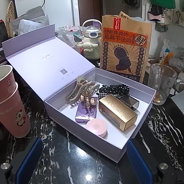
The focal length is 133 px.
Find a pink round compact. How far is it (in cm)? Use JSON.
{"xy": [96, 127], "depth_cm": 30.1}
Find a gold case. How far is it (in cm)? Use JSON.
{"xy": [117, 111], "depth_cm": 31.1}
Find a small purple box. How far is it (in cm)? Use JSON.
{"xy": [84, 113], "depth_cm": 34.2}
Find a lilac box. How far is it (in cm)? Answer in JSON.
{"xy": [83, 130], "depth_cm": 26.9}
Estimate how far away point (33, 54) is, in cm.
40.0
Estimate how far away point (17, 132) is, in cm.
29.7
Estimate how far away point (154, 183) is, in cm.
6.0
